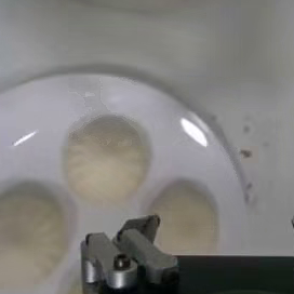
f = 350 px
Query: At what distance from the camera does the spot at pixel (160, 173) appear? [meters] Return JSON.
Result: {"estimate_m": 0.385}
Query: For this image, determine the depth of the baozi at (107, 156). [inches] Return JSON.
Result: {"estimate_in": 14.9}
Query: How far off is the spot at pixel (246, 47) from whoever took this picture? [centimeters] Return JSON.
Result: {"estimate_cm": 43.7}
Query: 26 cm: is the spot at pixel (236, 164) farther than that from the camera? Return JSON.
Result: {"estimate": true}
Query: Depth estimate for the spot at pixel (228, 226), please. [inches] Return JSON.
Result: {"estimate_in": 15.2}
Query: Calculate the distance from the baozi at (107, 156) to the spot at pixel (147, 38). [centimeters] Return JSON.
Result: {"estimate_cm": 14.5}
